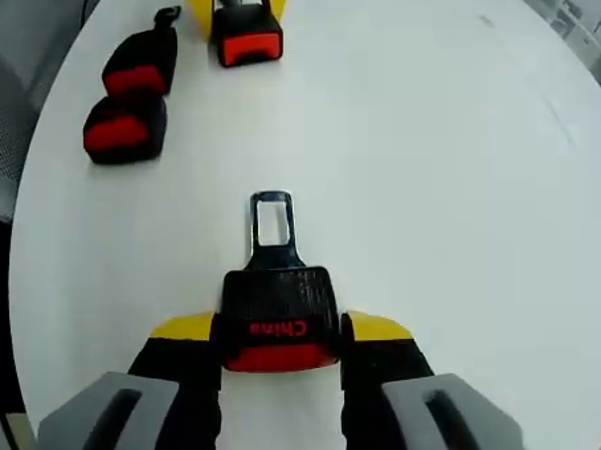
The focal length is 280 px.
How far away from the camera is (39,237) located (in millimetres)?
129

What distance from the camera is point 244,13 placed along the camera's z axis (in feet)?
0.60

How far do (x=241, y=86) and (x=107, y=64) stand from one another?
108 millimetres

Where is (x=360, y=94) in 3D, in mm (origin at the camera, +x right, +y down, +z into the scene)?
(52, -106, 211)

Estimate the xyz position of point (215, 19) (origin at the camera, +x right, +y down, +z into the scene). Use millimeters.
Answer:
(-70, -179, 188)

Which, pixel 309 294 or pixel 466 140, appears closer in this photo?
pixel 309 294

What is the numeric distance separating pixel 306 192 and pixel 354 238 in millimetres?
40

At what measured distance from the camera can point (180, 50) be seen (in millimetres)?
206

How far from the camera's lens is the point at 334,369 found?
0.13 metres

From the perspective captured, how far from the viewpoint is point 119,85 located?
0.481 feet

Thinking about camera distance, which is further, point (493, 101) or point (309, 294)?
point (493, 101)

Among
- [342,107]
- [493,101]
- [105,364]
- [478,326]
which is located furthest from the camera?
[493,101]

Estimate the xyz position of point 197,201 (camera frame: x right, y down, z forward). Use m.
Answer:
(-0.060, -0.013, 0.157)

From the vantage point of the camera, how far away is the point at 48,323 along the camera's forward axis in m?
0.11

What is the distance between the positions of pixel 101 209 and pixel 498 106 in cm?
39.5

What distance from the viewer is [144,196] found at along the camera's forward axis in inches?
6.04

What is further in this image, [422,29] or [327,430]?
[422,29]

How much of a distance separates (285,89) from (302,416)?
22.1 cm

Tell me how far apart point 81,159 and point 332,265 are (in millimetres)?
190

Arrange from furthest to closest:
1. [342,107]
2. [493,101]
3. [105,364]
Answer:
[493,101], [342,107], [105,364]

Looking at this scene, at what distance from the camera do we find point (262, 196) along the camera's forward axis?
0.16 m

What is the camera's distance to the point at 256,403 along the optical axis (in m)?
0.12

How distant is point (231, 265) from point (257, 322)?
0.04 meters
